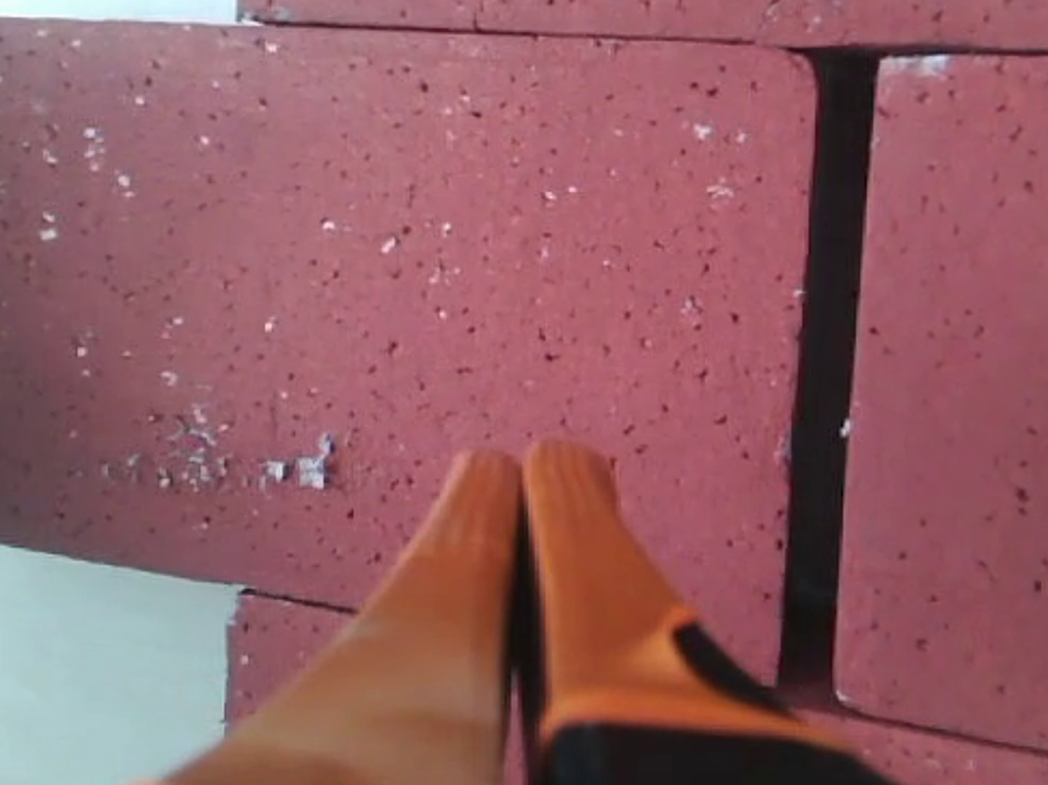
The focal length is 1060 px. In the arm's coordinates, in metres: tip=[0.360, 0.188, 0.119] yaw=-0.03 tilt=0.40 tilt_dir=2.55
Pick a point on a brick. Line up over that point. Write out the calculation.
Brick: at (1036, 538)
Spot straight below the gripper: (673, 351)
Gap right in the picture ≈ 0.064 m
Gap up in the picture ≈ -0.026 m
Picture right, in the arm's axes = (cos(yaw), sin(yaw)) = (cos(-0.03), sin(-0.03)) = (1.000, -0.030)
Picture up, in the arm's axes = (-sin(yaw), cos(yaw)) = (0.030, 1.000)
Move = gap right * picture right + gap up * picture up = 0.064 * (1.000, -0.030) + (-0.026) * (0.030, 1.000) = (0.063, -0.028) m
New position = tip + move = (0.360, 0.188) + (0.063, -0.028) = (0.423, 0.160) m
Length of the move = sqrt(0.063^2 + (-0.028)^2) = 0.069 m
Lined up before moving (within 0.02 m)? 0.069 >= 0.02, so no
